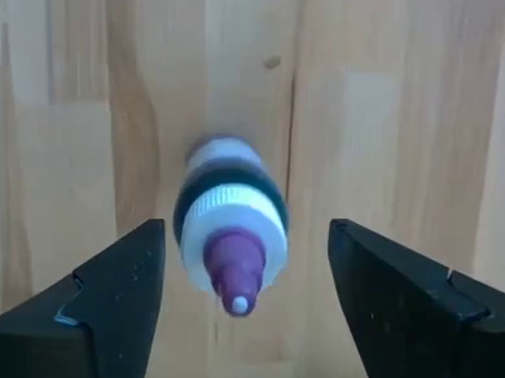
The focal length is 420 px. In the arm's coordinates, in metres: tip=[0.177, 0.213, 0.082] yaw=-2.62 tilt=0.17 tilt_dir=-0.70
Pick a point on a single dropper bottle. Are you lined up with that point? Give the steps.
Single dropper bottle: at (229, 219)
Going straight down, the gripper lands at: (258, 236)
Gap right in the image ≈ -0.007 m
Gap up in the image ≈ 0.004 m
Image right, in the arm's axes = (cos(yaw), sin(yaw)) = (cos(-2.62), sin(-2.62)) = (-0.867, -0.498)
Image up, in the arm's axes = (-sin(yaw), cos(yaw)) = (0.498, -0.867)
Move = gap right × image right + gap up × image up = -0.007 × (-0.867, -0.498) + 0.004 × (0.498, -0.867) = (0.008, 0.000) m
Goal = tip + move = (0.177, 0.213) + (0.008, 0.000) = (0.185, 0.213) m
Distance to move = √(0.008² + 0.000²) = 0.008 m
Lined up (within 0.02 m)? 0.008 < 0.02, so yes
